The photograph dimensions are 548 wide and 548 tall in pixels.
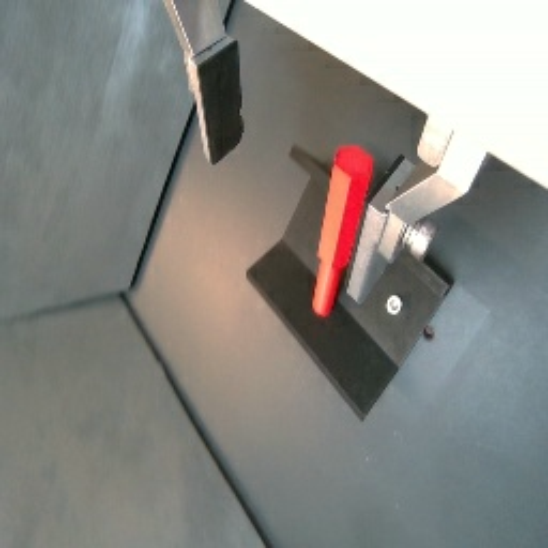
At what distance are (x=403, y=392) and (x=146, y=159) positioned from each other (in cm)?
29.5

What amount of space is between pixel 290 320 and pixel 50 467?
0.27 meters

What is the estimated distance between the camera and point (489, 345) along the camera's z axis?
0.21m

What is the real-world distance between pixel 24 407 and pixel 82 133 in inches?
8.99

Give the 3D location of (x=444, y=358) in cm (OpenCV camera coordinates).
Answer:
(12.0, 4.3, 22.6)

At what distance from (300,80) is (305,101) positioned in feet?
0.05

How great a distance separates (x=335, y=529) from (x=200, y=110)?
0.26 m

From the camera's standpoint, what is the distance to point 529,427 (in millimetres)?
201

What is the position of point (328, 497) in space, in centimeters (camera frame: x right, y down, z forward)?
(5.0, 13.8, 27.2)

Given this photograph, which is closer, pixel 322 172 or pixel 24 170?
pixel 322 172

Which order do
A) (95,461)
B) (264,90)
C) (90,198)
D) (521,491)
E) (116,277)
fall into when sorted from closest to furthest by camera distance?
(521,491) → (264,90) → (95,461) → (90,198) → (116,277)

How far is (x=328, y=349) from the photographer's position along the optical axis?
9.36 inches

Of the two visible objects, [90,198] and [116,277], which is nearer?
[90,198]

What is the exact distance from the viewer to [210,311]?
33.9 cm

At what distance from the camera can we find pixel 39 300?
1.300 ft

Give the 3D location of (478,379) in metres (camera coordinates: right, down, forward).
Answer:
(0.137, 0.052, 0.215)

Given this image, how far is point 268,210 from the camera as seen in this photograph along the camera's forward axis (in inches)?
11.81

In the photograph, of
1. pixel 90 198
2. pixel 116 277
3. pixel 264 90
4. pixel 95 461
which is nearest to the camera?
pixel 264 90

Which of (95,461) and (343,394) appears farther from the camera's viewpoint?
(95,461)

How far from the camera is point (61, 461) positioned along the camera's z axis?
33.2cm

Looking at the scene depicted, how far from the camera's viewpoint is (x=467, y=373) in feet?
0.72

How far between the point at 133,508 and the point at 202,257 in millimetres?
191

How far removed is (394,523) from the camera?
244 millimetres
